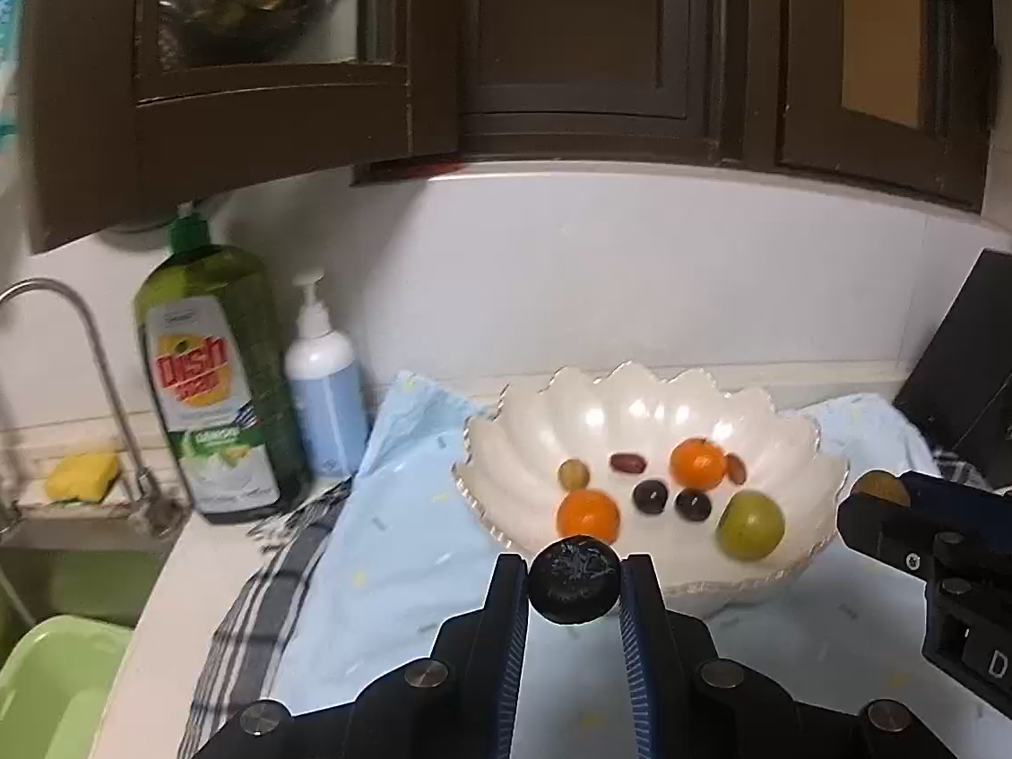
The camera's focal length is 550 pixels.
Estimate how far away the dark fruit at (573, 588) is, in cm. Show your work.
Actual size ~ 2.0 cm
Endpoints: (573, 537), (573, 624)
Apparent size = 624 - 537 = 87 px
Depth = focal length * actual size / apparent size = 550 * 2.0 / 87 = 12.6 cm
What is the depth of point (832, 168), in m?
0.517
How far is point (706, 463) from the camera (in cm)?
43.5
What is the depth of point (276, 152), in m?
0.261
